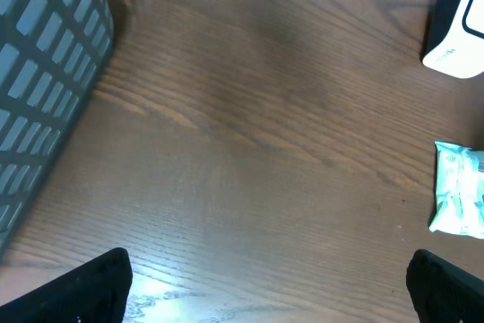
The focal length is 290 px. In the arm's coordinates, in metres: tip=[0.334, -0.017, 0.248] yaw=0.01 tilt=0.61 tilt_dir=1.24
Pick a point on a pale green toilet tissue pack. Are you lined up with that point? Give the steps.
Pale green toilet tissue pack: pixel (463, 164)
Going straight down, the gripper lands at: (215, 215)
Error right in the image ≈ 0.359 m
Error up in the image ≈ 0.072 m
Image right, in the arm's axes = (cos(yaw), sin(yaw)) = (cos(0.01), sin(0.01)) = (1.000, 0.010)
Image up, in the arm's axes = (-sin(yaw), cos(yaw)) = (-0.010, 1.000)
Move = error right × image right + error up × image up = 0.359 × (1.000, 0.010) + 0.072 × (-0.010, 1.000) = (0.358, 0.076) m
New position = tip + move = (0.334, -0.017) + (0.358, 0.076) = (0.692, 0.059) m
Distance to move = √(0.358² + 0.076²) = 0.366 m
Lined up (within 0.02 m)? 0.366 ≥ 0.02, so no
